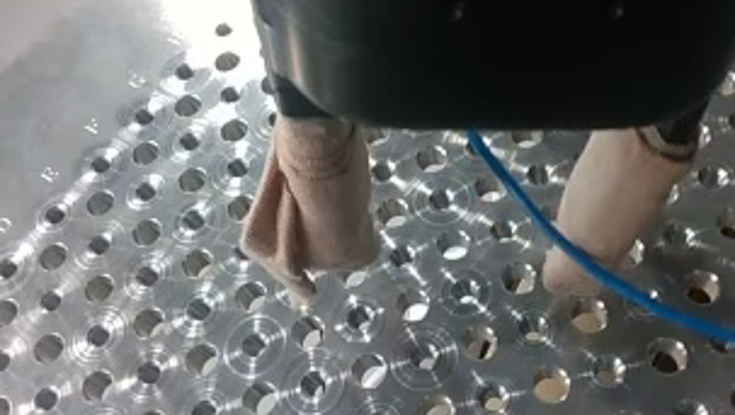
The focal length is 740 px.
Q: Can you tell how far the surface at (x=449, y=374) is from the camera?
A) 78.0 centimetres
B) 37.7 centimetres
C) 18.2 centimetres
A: C
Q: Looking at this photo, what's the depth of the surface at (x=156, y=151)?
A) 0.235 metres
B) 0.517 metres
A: A
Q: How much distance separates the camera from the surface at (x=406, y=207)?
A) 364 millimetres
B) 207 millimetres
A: B
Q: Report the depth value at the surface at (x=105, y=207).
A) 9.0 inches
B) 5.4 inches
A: A
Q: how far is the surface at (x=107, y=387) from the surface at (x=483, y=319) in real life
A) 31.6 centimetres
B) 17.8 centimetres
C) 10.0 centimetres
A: C
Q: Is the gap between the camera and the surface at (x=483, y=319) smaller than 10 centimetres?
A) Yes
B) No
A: B
